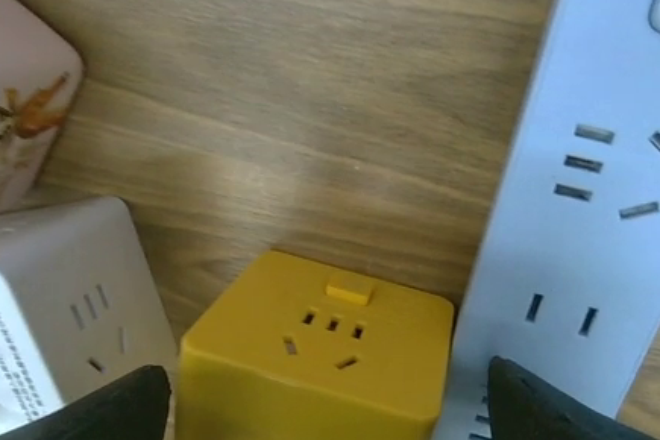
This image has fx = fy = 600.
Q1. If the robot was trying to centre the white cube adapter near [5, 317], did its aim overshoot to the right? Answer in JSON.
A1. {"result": "yes"}

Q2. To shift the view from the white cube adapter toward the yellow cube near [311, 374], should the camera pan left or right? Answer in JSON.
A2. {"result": "right"}

